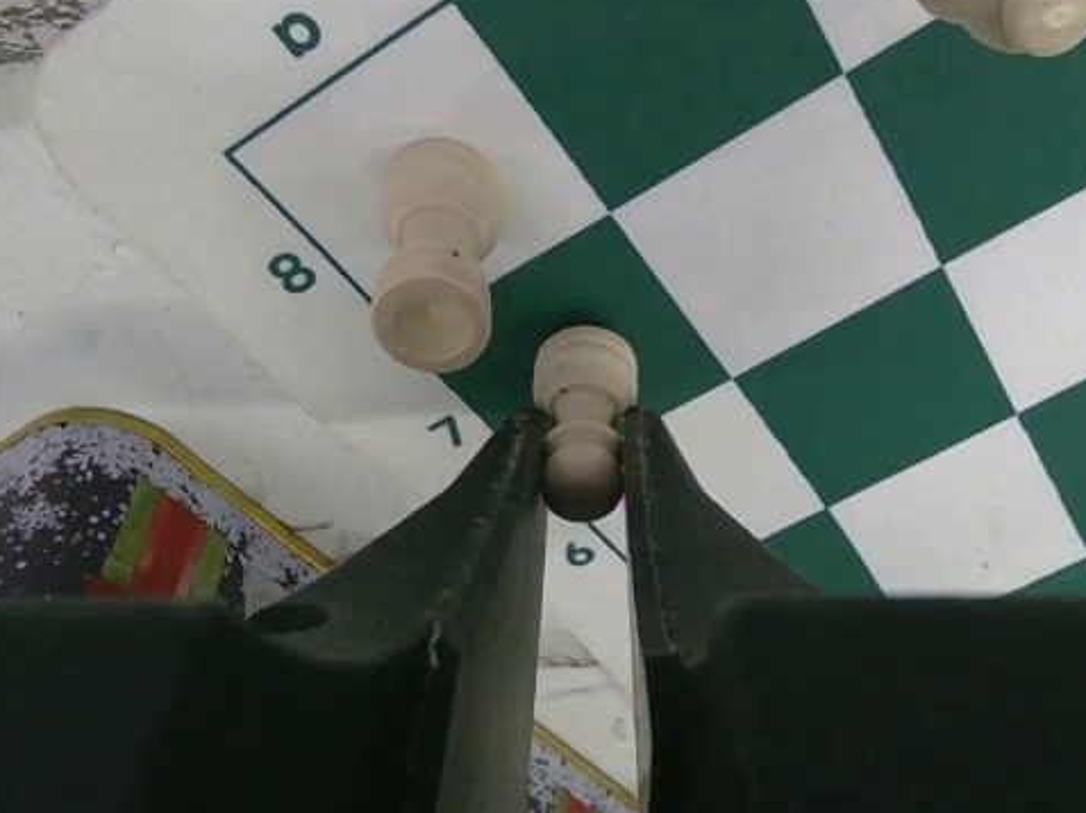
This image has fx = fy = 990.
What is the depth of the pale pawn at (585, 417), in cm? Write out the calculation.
Physical span ≈ 2.8 cm
Edges: (585, 328), (585, 521)
Apparent span = 521 − 328 = 193 px
Depth = focal length × physical span / apparent span = 990 × 2.8 / 193 = 14.4 cm
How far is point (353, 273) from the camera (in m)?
0.14
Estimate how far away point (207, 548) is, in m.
0.15
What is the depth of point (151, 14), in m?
0.12
